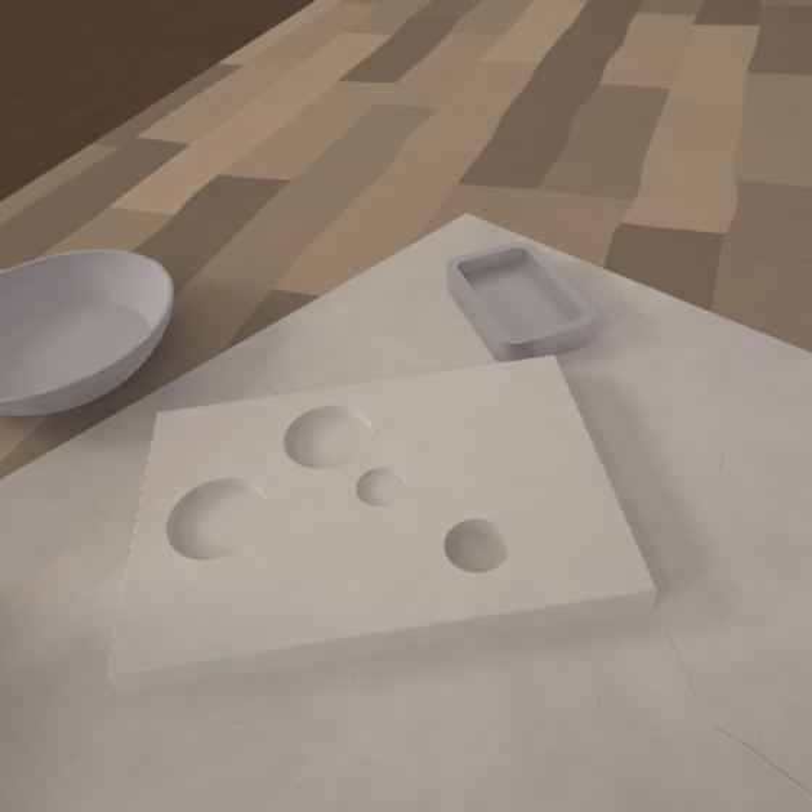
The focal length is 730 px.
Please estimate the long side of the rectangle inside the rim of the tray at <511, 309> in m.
0.075 metres.
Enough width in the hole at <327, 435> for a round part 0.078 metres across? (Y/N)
N.
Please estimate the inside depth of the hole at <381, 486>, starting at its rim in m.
0.003 metres.
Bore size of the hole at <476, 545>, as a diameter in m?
0.024 metres.
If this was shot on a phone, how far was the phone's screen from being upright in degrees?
43°.
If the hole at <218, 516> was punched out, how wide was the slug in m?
0.041 metres.
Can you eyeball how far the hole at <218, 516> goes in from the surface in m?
0.006 metres.
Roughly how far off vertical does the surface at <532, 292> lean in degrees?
90°.
